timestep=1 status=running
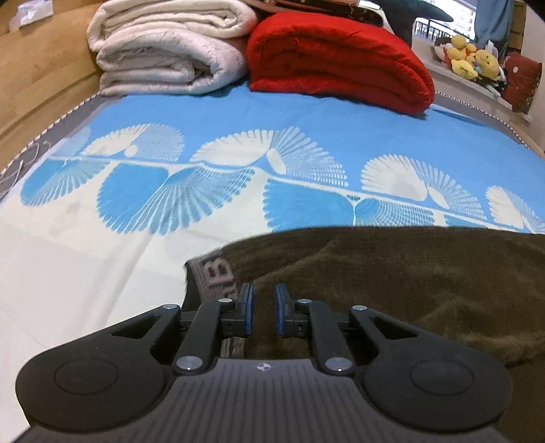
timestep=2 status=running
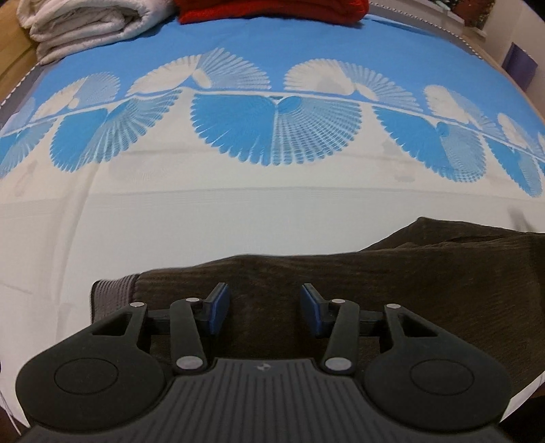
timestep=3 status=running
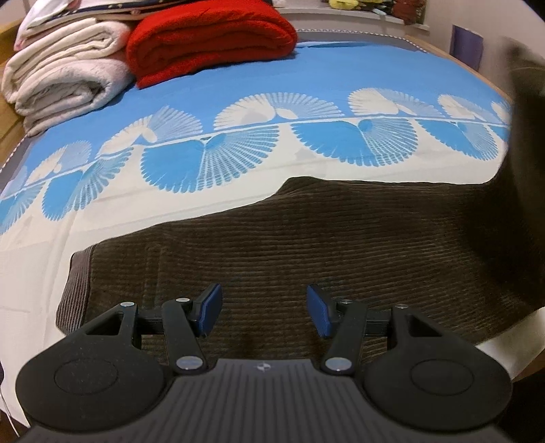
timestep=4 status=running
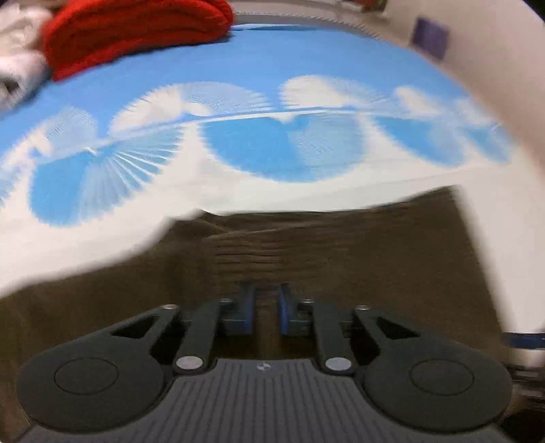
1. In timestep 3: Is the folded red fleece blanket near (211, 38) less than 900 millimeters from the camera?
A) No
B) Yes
B
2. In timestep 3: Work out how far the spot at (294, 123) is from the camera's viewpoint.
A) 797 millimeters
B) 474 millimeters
B
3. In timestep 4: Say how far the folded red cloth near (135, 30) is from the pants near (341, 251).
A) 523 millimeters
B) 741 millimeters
B
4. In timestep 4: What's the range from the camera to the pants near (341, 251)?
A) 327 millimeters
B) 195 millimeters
B
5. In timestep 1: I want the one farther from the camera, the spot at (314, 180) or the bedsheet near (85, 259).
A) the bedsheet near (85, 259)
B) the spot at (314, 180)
B
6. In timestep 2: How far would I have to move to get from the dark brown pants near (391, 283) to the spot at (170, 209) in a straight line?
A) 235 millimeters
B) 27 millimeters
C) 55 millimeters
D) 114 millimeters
A
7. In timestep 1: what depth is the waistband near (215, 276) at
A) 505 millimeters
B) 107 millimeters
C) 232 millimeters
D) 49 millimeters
C
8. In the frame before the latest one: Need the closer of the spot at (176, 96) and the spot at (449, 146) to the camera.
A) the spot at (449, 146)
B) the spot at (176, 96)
A
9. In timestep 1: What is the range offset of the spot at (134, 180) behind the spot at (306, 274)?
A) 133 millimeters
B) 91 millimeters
A
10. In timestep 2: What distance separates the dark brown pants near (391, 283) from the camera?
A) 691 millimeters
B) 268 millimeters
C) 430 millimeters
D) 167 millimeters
D
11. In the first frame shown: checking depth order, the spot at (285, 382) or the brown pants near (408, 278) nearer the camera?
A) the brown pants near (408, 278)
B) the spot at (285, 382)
B
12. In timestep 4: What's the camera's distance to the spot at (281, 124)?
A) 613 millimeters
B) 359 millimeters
B
